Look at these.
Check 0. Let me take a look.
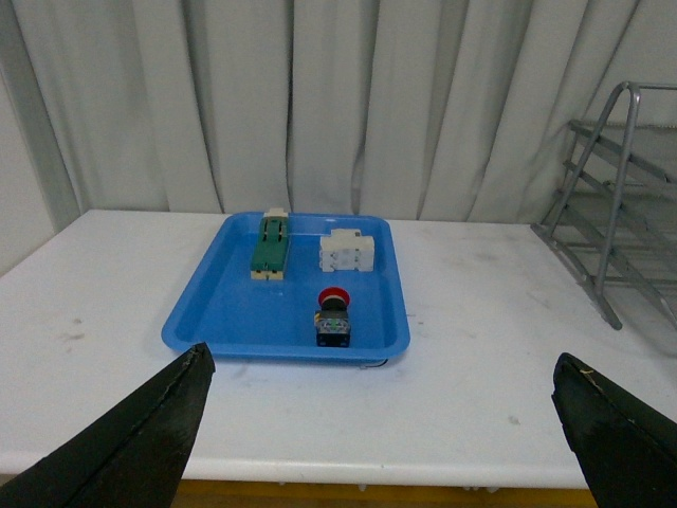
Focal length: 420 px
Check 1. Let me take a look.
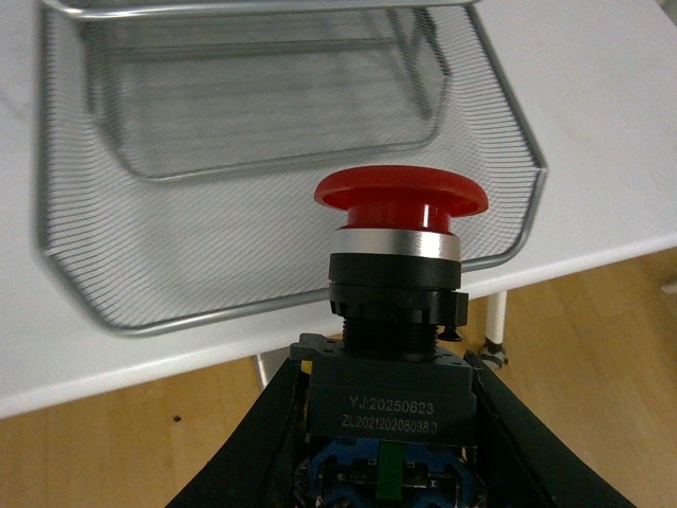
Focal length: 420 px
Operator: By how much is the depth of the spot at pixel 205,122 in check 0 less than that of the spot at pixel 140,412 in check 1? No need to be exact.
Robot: 28 cm
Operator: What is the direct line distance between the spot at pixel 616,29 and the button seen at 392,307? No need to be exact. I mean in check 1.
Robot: 59 cm
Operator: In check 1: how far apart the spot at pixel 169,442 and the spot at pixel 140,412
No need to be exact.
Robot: 10 cm
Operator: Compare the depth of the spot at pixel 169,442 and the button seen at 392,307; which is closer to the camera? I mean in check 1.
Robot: The button seen at 392,307
